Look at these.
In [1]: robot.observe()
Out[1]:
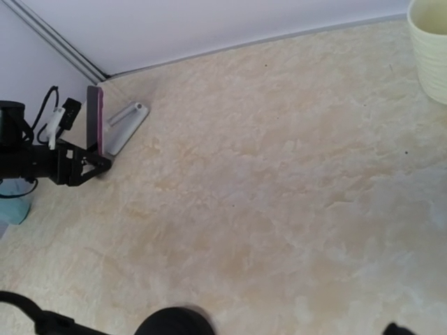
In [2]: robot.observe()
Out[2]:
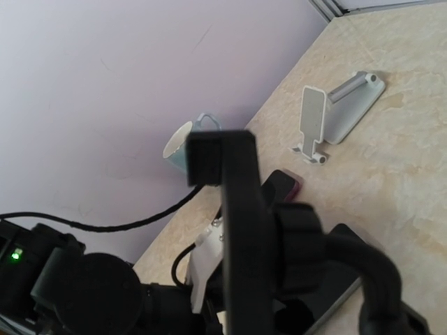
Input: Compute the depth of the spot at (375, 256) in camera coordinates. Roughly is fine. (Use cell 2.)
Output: Judging by eye, the spot at (375, 256) is 94 millimeters from the camera.
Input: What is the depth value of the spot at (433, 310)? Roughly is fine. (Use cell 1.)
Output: Seen from the camera, the spot at (433, 310) lies at a depth of 227 millimeters.
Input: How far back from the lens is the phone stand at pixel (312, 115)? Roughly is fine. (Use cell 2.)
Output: The z-distance from the camera to the phone stand at pixel (312, 115) is 459 millimeters.
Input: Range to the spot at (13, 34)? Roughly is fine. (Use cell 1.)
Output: Judging by eye, the spot at (13, 34) is 828 millimeters from the camera.
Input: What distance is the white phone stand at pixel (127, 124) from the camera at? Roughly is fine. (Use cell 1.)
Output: Relative to the camera, the white phone stand at pixel (127, 124) sits at a depth of 661 millimeters.
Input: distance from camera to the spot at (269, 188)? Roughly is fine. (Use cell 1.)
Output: Relative to the camera, the spot at (269, 188) sits at a depth of 387 millimeters.
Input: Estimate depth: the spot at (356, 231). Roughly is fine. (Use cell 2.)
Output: The spot at (356, 231) appears at a camera distance of 349 millimeters.
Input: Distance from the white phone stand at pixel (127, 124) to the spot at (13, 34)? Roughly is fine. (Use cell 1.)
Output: The white phone stand at pixel (127, 124) lies at a distance from the spot at (13, 34) of about 485 millimeters.
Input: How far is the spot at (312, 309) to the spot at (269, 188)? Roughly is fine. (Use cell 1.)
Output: Going straight from the spot at (312, 309) to the spot at (269, 188) covers 144 millimeters.
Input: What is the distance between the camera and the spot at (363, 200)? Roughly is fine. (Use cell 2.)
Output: The estimated depth of the spot at (363, 200) from the camera is 365 millimeters.
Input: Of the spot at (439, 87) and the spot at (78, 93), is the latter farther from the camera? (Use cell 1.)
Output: yes
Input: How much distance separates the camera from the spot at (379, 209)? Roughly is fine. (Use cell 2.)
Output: The range from the camera to the spot at (379, 209) is 341 millimeters.
